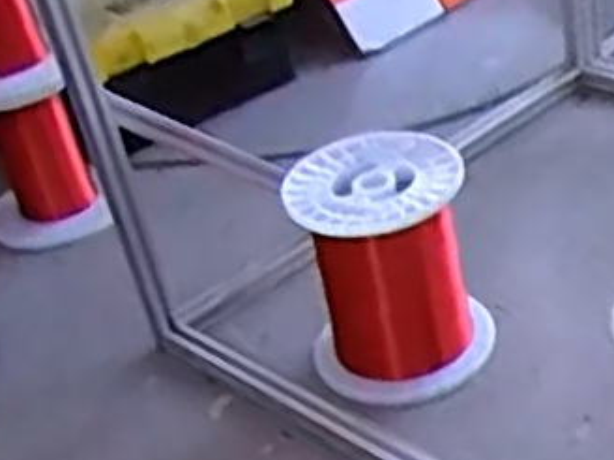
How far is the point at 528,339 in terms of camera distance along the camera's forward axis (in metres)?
1.46

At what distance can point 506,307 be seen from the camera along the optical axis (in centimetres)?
151.8

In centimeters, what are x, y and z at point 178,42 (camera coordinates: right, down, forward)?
(-17.9, -26.9, 193.4)

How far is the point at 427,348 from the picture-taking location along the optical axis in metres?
1.39

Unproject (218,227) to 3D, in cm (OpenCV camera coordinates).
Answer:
(-10.6, -0.2, 161.6)

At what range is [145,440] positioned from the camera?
4.709ft

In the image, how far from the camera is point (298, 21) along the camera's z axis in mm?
2056

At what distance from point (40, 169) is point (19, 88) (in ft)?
0.41

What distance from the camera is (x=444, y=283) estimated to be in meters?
1.35

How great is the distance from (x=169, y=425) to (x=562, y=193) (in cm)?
59.8

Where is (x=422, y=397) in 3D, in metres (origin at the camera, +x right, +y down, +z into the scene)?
(0.126, 0.184, 1.391)

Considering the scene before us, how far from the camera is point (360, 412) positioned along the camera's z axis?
1.41 m

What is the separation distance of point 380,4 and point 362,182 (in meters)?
0.85

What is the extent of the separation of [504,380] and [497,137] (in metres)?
0.48

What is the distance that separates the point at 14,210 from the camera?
73.63 inches

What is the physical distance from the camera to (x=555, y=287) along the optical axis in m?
1.53
